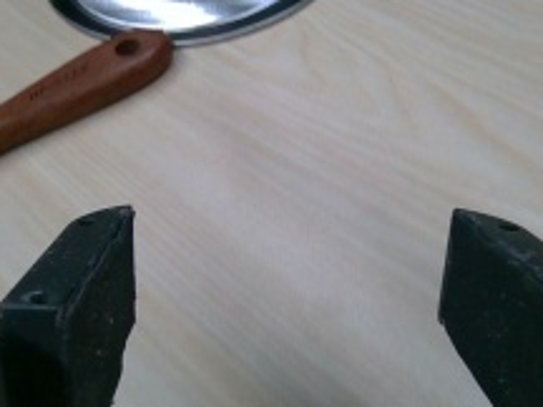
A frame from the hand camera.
I wonder if the surface at (x=21, y=177) is further away from the camera than the surface at (x=423, y=383). Write 1 for yes and 0 for no.
1

Of the surface at (x=529, y=151) and the surface at (x=217, y=3), which has the smaller depth?
The surface at (x=529, y=151), by the look of it.

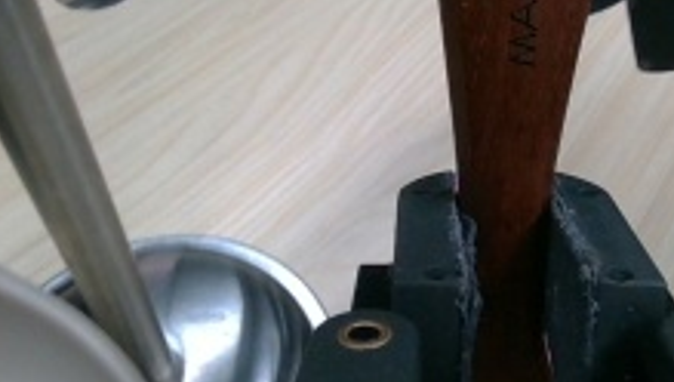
I wonder if the surface at (x=96, y=377) is further away from the camera than the surface at (x=167, y=358). Write 1 for yes and 0 for no.
0

Of the surface at (x=392, y=186) and the surface at (x=220, y=78), which has the smaller depth?
The surface at (x=392, y=186), by the look of it.

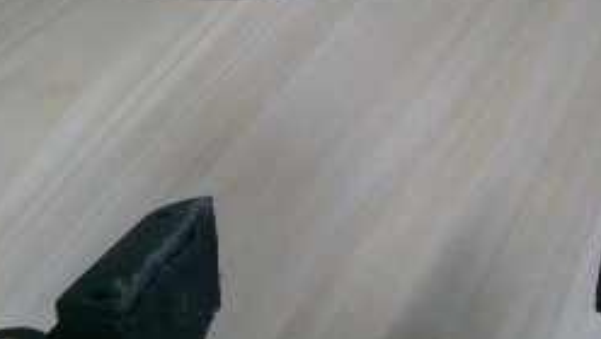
Of the surface at (x=284, y=163) and the surface at (x=376, y=15), which has the smaller depth?
The surface at (x=284, y=163), by the look of it.

